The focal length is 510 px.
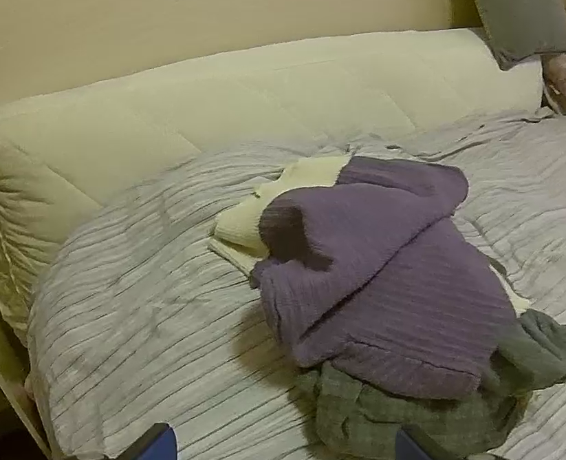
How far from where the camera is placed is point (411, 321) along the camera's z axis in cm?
52.9

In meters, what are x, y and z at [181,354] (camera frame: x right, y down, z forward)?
(-0.123, 0.148, 0.592)

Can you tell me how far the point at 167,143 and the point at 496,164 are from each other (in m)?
0.722

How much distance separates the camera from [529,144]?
1196 mm

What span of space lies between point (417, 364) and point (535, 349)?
0.135m

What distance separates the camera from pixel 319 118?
1020mm

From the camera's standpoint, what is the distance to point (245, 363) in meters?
0.579

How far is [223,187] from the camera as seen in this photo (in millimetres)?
793

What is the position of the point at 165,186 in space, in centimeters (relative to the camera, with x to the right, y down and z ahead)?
(-19.3, -7.5, 82.6)

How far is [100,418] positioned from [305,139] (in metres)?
0.652

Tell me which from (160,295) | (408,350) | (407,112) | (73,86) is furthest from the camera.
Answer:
(407,112)

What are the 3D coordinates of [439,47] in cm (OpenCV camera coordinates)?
(39.5, -48.2, 121.6)

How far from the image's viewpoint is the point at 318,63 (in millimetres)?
1037

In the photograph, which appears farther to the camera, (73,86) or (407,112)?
(407,112)

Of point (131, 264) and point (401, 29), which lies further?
point (401, 29)

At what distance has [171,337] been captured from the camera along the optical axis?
2.007ft

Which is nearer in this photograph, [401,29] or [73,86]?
[73,86]

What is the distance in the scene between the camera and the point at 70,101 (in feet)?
2.677

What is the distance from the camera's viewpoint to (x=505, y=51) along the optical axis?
131.6 centimetres

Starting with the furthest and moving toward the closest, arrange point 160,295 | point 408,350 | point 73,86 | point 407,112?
point 407,112 > point 73,86 > point 160,295 > point 408,350

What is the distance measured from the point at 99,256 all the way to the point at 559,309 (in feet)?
2.437

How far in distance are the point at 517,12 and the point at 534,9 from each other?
0.250 ft

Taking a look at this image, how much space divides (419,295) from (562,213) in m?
0.601
